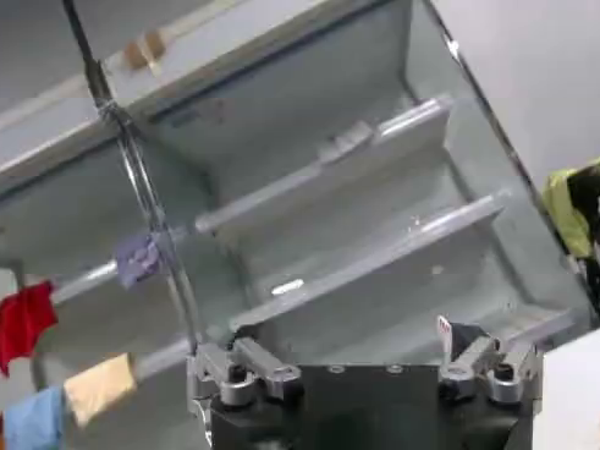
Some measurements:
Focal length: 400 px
| pixel (452,147) z distance from camera | 1.44 meters |
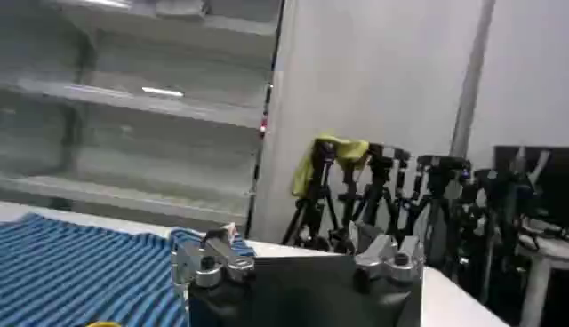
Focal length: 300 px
| pixel (420,80) z distance from camera | 1.66 meters |
